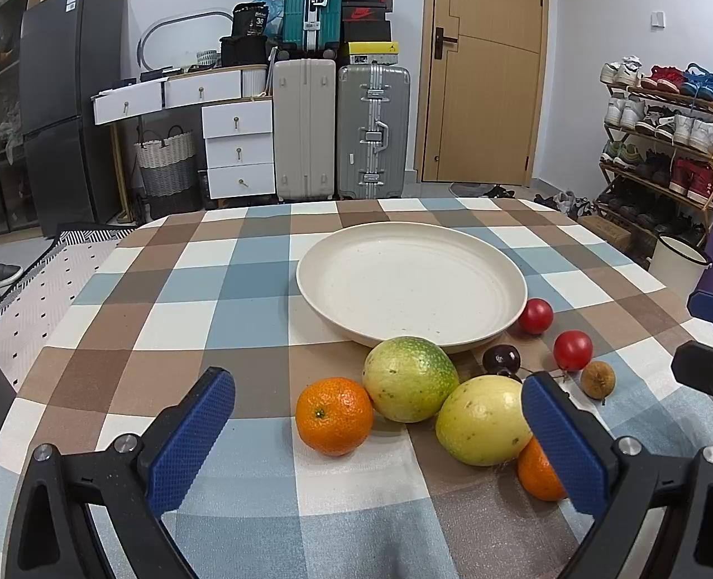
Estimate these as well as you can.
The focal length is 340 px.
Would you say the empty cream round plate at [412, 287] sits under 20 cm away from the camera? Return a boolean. False
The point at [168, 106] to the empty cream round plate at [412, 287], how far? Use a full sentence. A straight line from the point at [168, 106] to the empty cream round plate at [412, 287] would be 181.0 cm long.
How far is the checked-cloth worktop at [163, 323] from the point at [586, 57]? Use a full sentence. The straight-line distance between the checked-cloth worktop at [163, 323] and the point at [586, 57] is 270.7 cm.
